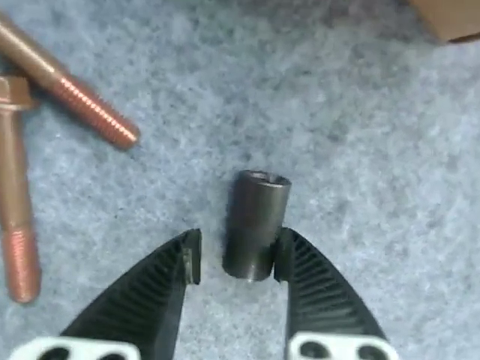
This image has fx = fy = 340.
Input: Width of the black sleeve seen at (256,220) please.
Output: About 2.0 cm
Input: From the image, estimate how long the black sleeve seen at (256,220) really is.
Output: About 3.6 cm
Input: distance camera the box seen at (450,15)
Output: About 9.9 cm
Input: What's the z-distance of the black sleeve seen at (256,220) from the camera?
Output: About 10.6 cm
